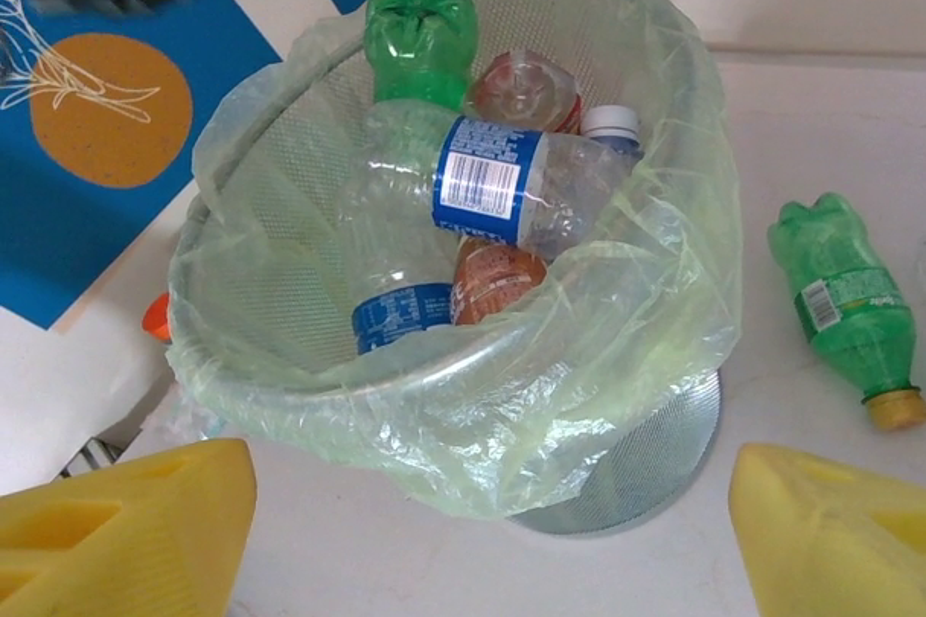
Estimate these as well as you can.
**Should the operator aim the camera further left or right to frame the green soda bottle at (855, 311) in the middle?**
right

**If a hand at the photo's centre retreats from the yellow cap at (894, 410), does it go left or right?**
left

